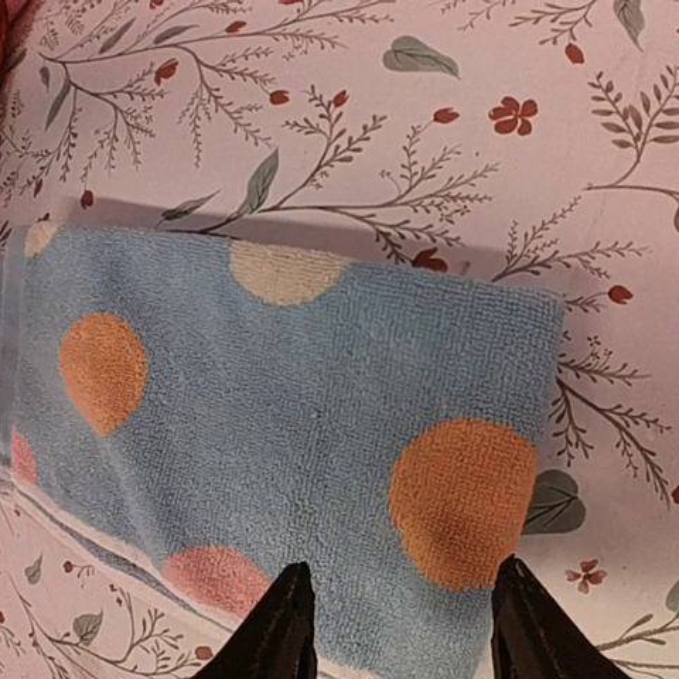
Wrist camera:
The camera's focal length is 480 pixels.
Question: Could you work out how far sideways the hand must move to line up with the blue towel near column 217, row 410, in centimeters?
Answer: 5.7 cm to the left

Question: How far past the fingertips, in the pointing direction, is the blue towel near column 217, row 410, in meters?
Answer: 0.056 m

